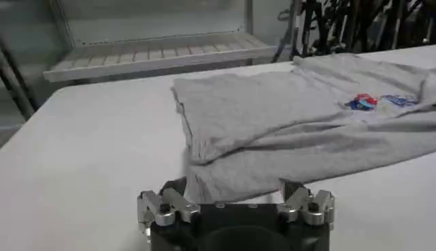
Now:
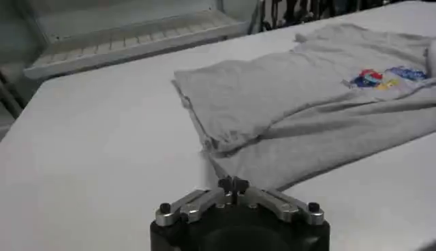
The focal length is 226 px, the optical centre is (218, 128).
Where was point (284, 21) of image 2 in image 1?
[314, 49]
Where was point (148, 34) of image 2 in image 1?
[173, 49]
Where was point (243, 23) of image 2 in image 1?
[270, 47]
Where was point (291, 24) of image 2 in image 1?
[323, 53]
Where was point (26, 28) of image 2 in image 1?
[56, 32]
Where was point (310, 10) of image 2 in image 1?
[342, 41]
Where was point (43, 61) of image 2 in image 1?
[64, 65]
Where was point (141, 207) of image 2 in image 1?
out of view
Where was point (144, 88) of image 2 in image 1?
[164, 109]
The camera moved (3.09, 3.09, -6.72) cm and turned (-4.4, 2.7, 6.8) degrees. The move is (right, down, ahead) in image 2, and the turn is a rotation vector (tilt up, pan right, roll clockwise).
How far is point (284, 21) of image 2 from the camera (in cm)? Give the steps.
Same point in image 1: (314, 49)
Lens distortion: small
Without the rotation = (314, 49) rotated by (4.4, -2.7, -6.8) degrees = (293, 20)
Shift in x = 293 - 284 = 9 px, too small to triangulate
Estimated depth ≈ 113.8 cm
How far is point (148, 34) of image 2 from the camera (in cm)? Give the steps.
Same point in image 1: (173, 49)
Lens distortion: small
Without the rotation = (173, 49) rotated by (4.4, -2.7, -6.8) degrees = (150, 35)
Shift in x = 150 - 148 = 2 px, too small to triangulate
Estimated depth ≈ 103.8 cm
